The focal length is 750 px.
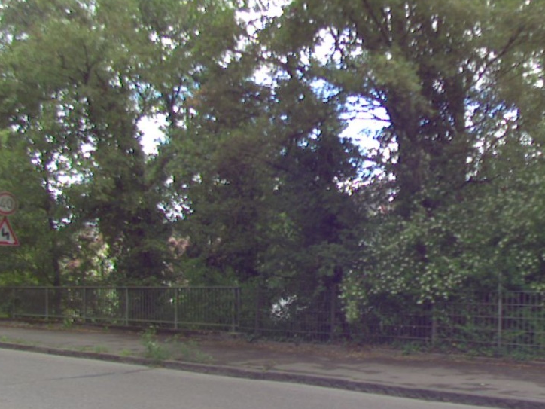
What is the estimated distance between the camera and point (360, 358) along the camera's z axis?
42.0 feet

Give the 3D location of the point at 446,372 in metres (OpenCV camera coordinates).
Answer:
(2.52, 2.36, 10.55)

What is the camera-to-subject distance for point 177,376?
12234mm

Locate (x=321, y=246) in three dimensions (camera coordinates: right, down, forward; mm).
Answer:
(1000, 822, 14961)

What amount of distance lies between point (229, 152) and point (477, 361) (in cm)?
545

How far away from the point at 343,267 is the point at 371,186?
218 cm

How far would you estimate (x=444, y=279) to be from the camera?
1242 centimetres

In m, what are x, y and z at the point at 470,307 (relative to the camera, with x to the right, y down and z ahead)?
(3.26, 1.64, 12.02)

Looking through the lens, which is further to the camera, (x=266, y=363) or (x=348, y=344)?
(x=348, y=344)

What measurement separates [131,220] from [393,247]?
10559 mm

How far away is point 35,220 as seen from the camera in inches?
1031

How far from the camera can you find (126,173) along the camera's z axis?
2168cm

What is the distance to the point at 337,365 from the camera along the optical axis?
39.3 ft

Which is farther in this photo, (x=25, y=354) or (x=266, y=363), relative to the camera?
(x=25, y=354)

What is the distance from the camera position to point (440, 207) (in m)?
14.5

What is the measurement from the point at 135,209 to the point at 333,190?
814 cm

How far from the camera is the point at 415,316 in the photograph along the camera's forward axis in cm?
1295

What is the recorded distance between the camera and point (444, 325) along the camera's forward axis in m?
12.3

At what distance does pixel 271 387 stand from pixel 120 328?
10.0 m

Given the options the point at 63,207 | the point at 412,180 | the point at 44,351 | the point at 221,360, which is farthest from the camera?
the point at 63,207

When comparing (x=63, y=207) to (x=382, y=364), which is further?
(x=63, y=207)

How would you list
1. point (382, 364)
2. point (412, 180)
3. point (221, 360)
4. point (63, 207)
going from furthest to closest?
point (63, 207) → point (412, 180) → point (221, 360) → point (382, 364)

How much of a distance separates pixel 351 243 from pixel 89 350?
19.6 feet
